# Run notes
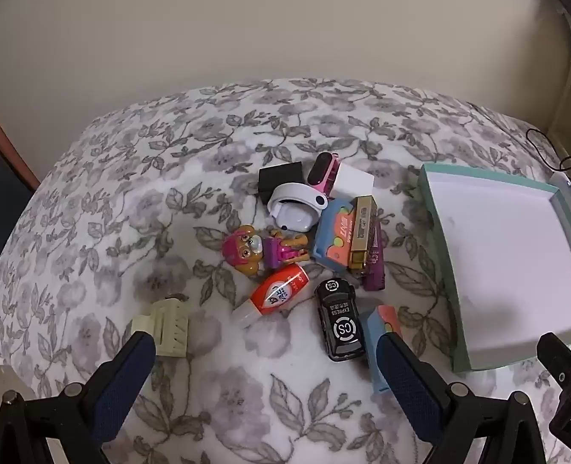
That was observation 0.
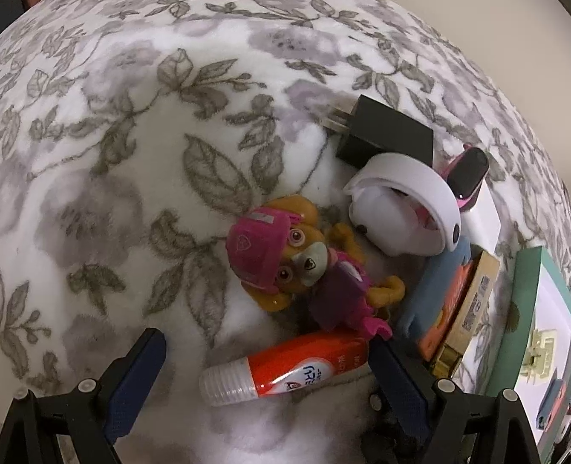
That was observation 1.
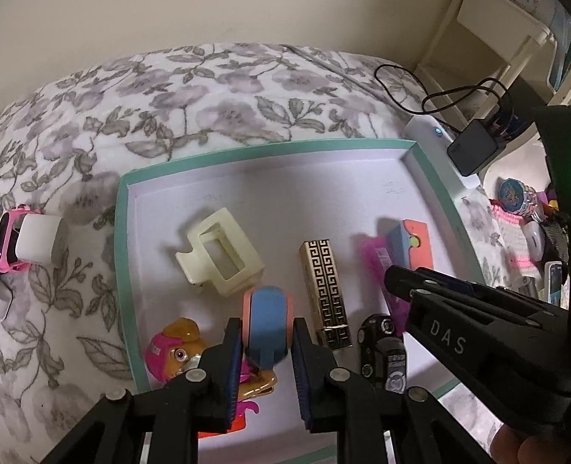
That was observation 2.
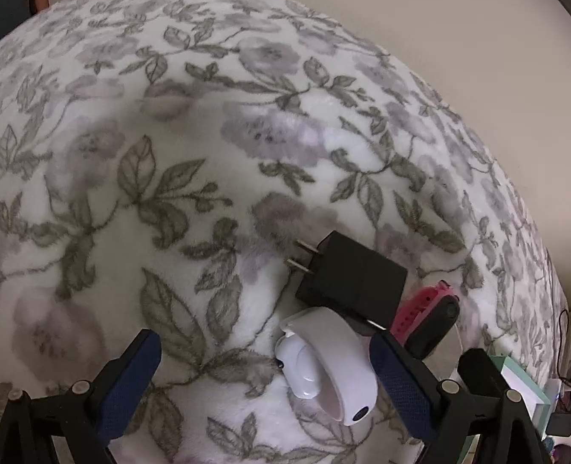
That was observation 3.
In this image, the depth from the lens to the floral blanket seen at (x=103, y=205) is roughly 0.127 m.
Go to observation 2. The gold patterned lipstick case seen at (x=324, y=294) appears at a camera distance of 0.173 m.
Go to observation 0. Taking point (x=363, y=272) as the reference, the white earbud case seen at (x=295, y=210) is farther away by 0.054 m.
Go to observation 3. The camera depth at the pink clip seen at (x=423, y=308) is 0.132 m.
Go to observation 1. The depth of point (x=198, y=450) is 0.090 m.
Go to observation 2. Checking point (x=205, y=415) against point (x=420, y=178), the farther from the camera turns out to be point (x=420, y=178).
